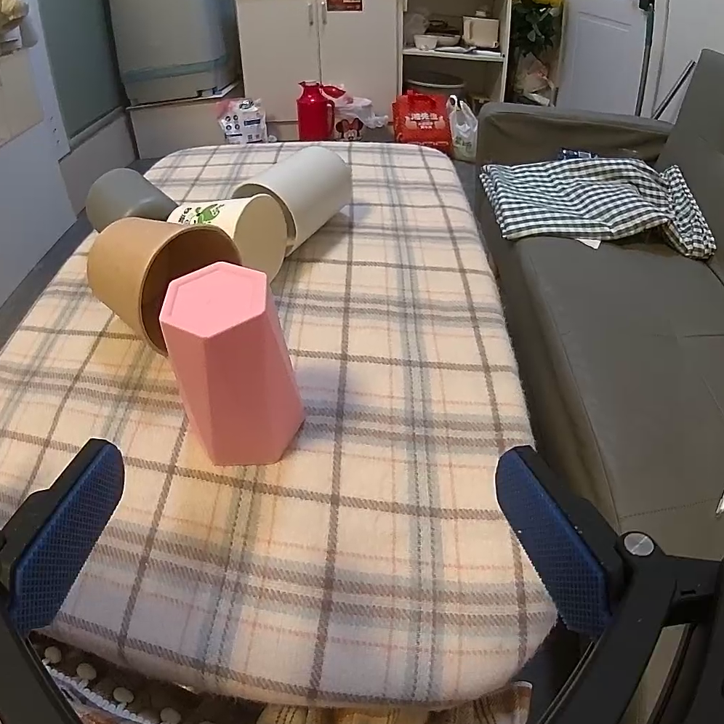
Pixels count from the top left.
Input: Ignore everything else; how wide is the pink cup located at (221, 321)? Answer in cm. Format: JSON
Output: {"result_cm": 5.4}
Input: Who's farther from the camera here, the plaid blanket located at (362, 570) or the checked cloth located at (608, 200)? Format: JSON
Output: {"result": "checked cloth"}
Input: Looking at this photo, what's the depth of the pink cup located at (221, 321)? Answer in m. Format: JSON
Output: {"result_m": 0.184}
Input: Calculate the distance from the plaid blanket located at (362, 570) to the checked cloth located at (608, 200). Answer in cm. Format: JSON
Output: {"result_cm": 89.4}
